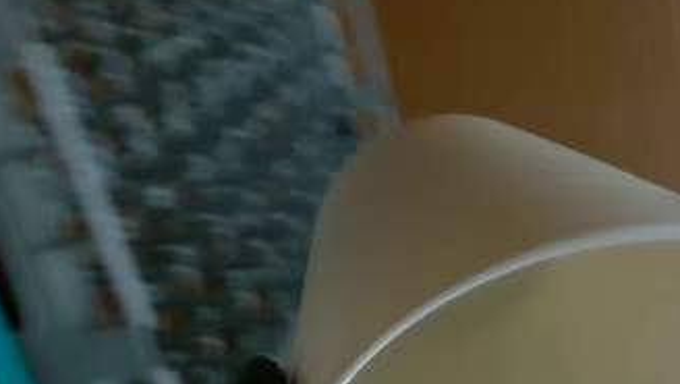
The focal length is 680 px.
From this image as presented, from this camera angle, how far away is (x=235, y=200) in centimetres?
59.9

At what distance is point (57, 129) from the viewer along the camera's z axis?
32.8 centimetres

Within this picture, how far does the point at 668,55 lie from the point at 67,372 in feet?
2.568

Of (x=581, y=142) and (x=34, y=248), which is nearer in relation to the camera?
(x=34, y=248)

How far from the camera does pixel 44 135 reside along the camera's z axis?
13.15 inches

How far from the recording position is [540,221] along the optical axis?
0.080 meters

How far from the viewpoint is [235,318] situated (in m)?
0.584

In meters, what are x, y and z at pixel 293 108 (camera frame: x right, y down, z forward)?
(-0.051, -0.089, 0.714)

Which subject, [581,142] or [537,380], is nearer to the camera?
[537,380]

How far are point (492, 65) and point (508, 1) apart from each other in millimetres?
89

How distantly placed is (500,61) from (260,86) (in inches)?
16.14

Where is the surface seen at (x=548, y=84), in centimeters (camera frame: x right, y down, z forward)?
(27.8, -14.6, 91.7)

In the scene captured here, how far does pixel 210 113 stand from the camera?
0.577 m

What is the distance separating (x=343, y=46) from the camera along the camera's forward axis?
0.767 meters

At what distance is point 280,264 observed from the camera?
66.0 centimetres

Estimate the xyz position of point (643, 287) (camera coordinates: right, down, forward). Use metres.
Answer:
(0.057, 0.018, 0.133)

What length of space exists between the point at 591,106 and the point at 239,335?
57.8 centimetres

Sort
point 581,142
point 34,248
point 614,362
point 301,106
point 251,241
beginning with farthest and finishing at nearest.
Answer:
point 581,142
point 301,106
point 251,241
point 34,248
point 614,362

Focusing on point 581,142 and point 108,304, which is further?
point 581,142

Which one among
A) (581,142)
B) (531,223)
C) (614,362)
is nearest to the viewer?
(531,223)

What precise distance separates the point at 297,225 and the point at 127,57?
27.5 cm

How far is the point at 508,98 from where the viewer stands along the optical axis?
3.087 feet

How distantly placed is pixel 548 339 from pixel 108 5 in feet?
1.383
